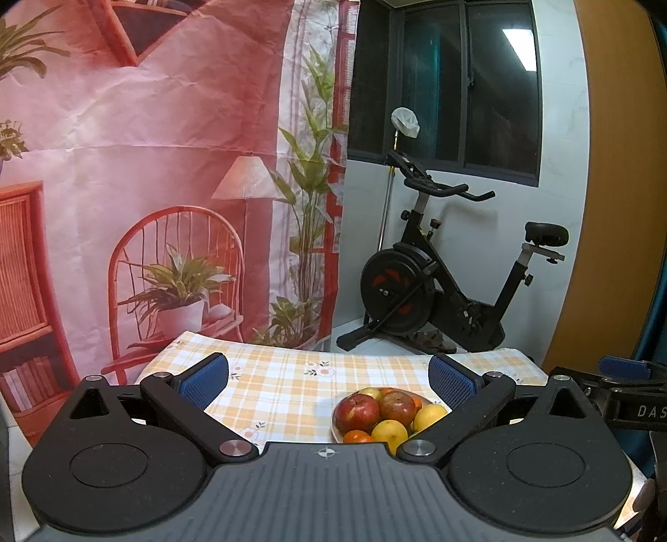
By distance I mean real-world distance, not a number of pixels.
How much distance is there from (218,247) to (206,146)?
0.270 m

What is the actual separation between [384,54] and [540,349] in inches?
81.58

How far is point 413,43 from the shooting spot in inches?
65.54

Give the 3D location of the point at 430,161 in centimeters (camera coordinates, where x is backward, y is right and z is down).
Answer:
(-176.8, 64.9, -75.2)

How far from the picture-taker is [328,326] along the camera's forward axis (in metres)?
1.356

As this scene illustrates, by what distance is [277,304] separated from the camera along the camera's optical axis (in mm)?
1057

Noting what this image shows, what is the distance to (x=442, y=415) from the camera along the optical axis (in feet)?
1.433

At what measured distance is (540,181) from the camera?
1.213 m

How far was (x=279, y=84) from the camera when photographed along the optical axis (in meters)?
0.792

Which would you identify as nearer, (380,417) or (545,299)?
(380,417)

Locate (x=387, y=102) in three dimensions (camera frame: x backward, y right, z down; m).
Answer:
(-1.812, 0.409, -1.203)

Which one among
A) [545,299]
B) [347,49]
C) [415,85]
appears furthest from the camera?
[415,85]

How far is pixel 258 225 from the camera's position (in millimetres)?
896

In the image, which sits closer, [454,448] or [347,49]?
[454,448]

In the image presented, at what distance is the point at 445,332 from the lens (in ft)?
4.902

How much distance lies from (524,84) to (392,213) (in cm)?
117.9

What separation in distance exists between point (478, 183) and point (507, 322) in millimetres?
760

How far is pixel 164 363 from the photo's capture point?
1.939ft

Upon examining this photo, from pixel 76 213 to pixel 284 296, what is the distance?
734 millimetres

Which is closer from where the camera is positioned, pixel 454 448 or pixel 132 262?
pixel 454 448

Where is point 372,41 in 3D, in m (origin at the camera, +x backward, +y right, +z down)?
(-1.609, 0.308, -1.607)

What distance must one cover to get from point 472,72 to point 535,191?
2.754 feet

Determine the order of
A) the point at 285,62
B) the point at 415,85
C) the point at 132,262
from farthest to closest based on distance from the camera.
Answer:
the point at 415,85, the point at 285,62, the point at 132,262
